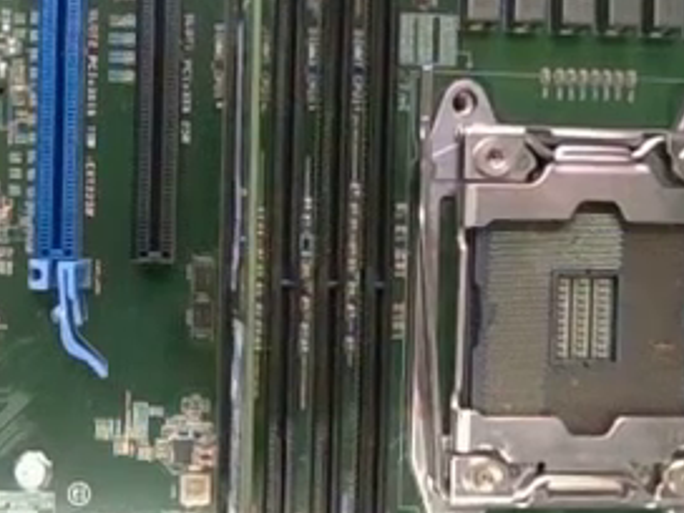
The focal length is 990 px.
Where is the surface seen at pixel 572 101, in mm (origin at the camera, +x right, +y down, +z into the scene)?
(51, -35, 230)

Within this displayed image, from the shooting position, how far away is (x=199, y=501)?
21.8 cm

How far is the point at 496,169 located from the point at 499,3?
0.120 ft

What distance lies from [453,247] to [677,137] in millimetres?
56

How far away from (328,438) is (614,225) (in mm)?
80

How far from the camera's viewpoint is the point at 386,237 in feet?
0.73

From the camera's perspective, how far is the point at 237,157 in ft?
0.71

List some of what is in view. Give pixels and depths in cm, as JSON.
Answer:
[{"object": "ram", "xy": [245, 207], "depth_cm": 21.7}, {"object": "socket", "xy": [589, 315], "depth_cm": 22.9}]

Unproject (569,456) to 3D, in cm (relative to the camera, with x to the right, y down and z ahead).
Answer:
(5.0, 4.5, 22.6)

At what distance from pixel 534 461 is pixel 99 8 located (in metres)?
0.14

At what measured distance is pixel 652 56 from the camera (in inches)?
9.20

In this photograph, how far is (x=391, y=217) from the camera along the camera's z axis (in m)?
0.22

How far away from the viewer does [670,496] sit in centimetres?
23.0

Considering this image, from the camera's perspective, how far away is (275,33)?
8.57 inches

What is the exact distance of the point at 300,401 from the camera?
0.718 ft
